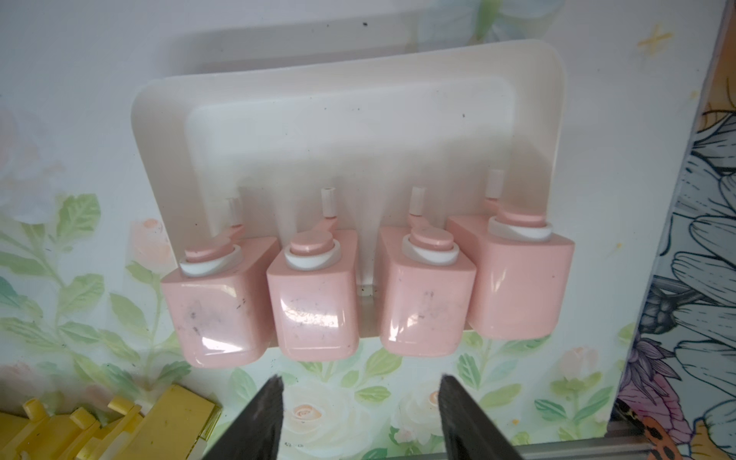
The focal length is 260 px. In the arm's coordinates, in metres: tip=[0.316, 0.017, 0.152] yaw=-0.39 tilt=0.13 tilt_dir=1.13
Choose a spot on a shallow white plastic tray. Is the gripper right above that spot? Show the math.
Shallow white plastic tray: pixel (397, 80)
Where the gripper would land: (362, 244)
Gap right in the picture ≈ 0.025 m
Gap up in the picture ≈ 0.120 m
Picture right, in the arm's axes = (cos(yaw), sin(yaw)) = (cos(-0.39), sin(-0.39)) = (0.925, -0.380)
Picture up, in the arm's axes = (-sin(yaw), cos(yaw)) = (0.380, 0.925)
Move = gap right · picture right + gap up · picture up = 0.025 · (0.925, -0.380) + 0.120 · (0.380, 0.925) = (0.069, 0.102) m
New position = tip + move = (0.316, 0.017) + (0.069, 0.102) = (0.385, 0.119) m
Length of the move = √(0.069² + 0.102²) = 0.123 m
Lined up (within 0.02 m)? 0.123 ≥ 0.02, so no
